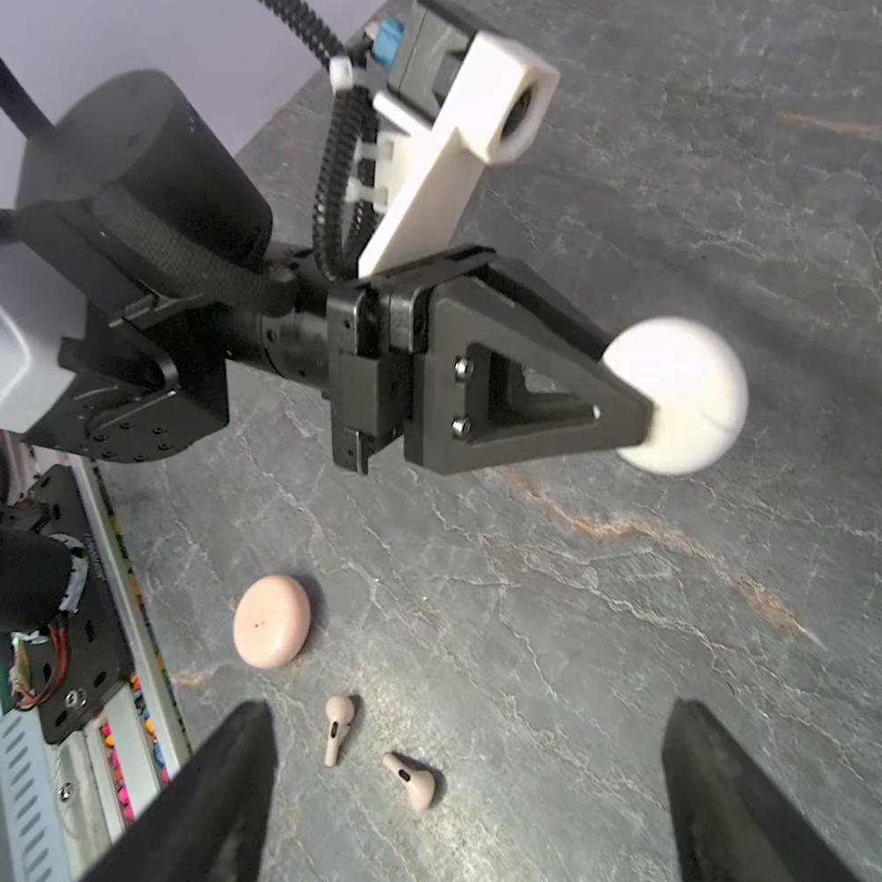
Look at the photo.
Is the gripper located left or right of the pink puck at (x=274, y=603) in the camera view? right
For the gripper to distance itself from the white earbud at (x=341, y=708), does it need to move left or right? right
